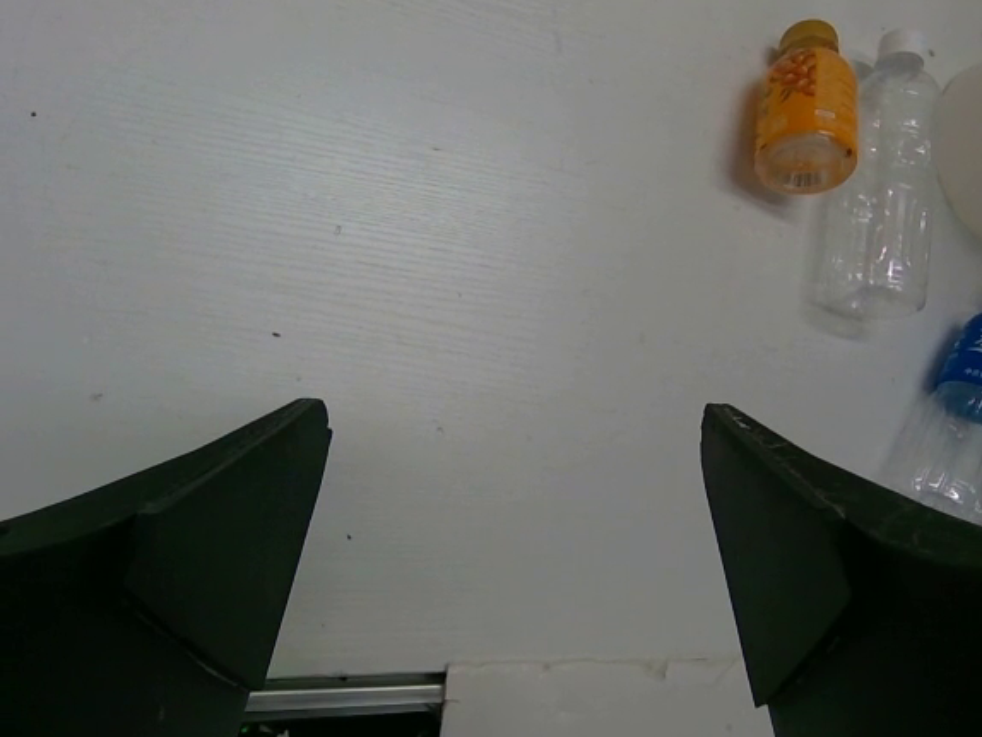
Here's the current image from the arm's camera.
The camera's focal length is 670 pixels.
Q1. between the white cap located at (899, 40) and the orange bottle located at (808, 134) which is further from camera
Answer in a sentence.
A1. Between the white cap located at (899, 40) and the orange bottle located at (808, 134), the object deeper in the scene is the white cap.

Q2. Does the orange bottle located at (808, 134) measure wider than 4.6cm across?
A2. yes

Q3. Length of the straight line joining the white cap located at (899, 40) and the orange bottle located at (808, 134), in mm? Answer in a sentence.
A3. Between the white cap located at (899, 40) and the orange bottle located at (808, 134), the distance is 152mm.

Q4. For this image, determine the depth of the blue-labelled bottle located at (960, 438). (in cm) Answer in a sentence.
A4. The range from the camera to the blue-labelled bottle located at (960, 438) is 53.0cm.

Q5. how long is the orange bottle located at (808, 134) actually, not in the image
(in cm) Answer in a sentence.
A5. The longest measurement of the orange bottle located at (808, 134) is around 12.3cm.

